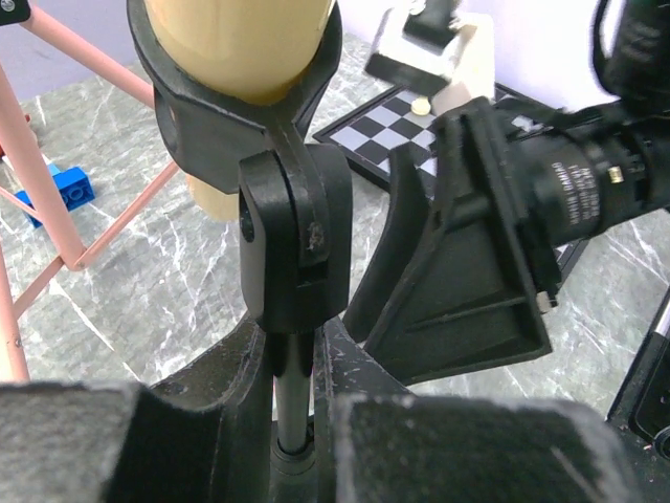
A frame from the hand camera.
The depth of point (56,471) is 3.0 centimetres.
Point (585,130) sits 20.6 centimetres from the camera.
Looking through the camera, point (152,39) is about 8.3 centimetres away.
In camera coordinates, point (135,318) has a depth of 38.1 centimetres.
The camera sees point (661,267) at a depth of 50.8 centimetres.
